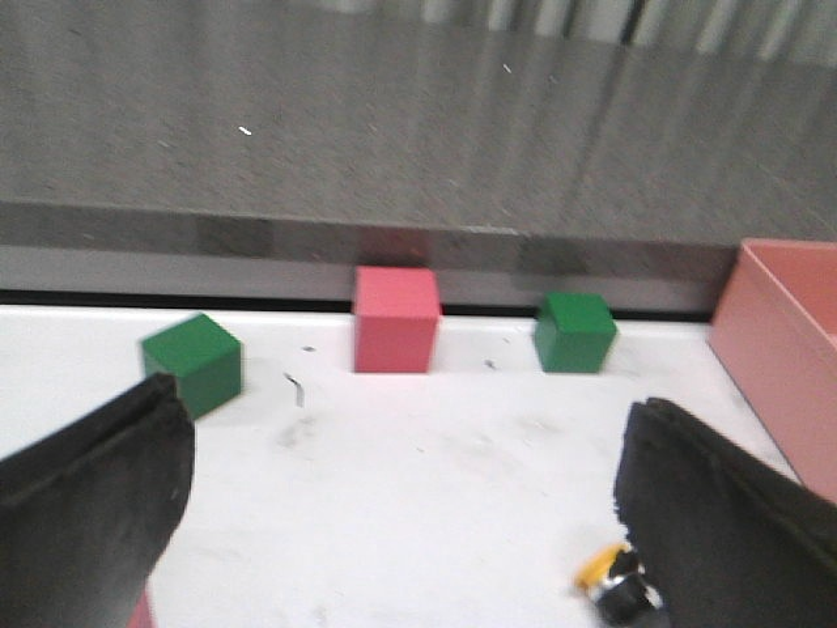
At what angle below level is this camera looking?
39°
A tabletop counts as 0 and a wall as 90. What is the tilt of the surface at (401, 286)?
0°
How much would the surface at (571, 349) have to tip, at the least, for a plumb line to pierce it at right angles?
89°
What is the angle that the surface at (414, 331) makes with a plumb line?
1°
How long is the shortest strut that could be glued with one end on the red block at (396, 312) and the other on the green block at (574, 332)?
9cm
